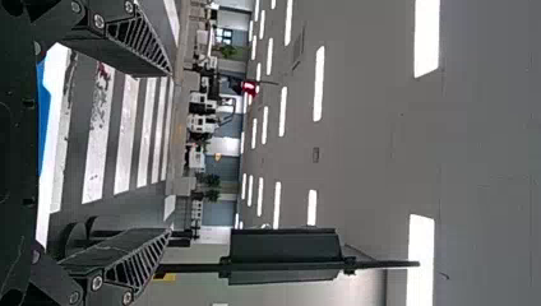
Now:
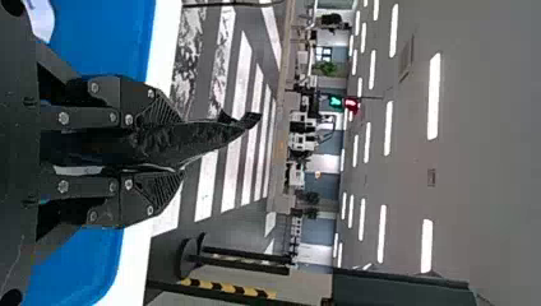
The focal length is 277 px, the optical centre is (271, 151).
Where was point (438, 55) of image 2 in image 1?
[322, 48]
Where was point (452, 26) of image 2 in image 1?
[333, 24]
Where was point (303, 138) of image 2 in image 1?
[202, 120]
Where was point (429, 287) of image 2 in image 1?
[305, 236]
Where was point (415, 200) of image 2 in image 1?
[303, 175]
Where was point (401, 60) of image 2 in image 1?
[294, 50]
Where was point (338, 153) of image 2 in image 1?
[238, 136]
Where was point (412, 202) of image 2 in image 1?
[301, 176]
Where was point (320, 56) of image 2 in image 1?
[221, 38]
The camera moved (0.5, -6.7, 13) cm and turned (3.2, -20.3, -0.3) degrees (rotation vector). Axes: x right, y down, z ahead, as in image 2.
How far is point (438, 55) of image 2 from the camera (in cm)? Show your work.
Match in image 1: (322, 48)
Lens distortion: small
Corrected for the turn = (322, 48) rotated by (-3.2, 20.3, 0.3) degrees = (434, 53)
Disparity in x = 434 − 438 = -4 px, too small to triangulate
Estimated depth ≈ 394.6 cm
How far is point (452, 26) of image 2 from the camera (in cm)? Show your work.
Match in image 1: (333, 24)
Lens distortion: small
Corrected for the turn = (333, 24) rotated by (-3.2, 20.3, 0.3) degrees = (448, 25)
Disparity in x = 448 − 452 = -4 px, too small to triangulate
Estimated depth ≈ 361.5 cm
